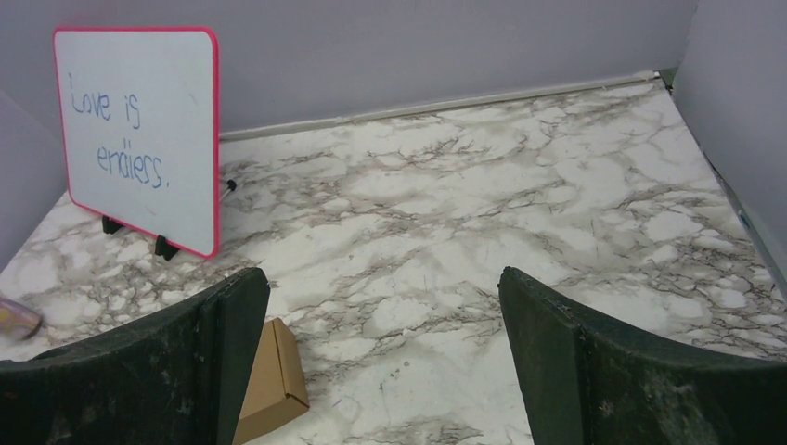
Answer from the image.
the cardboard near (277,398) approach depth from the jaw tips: 4 centimeters
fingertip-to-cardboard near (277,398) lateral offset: 11 centimeters left
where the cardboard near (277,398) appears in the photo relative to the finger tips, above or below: below
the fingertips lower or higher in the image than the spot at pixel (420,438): higher
